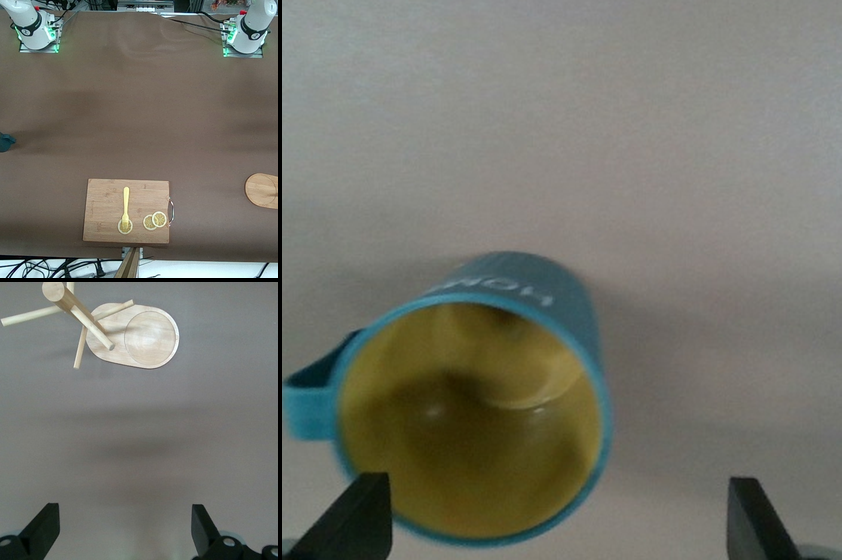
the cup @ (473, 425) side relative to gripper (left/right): Left.
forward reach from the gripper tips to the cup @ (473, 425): 83 mm.
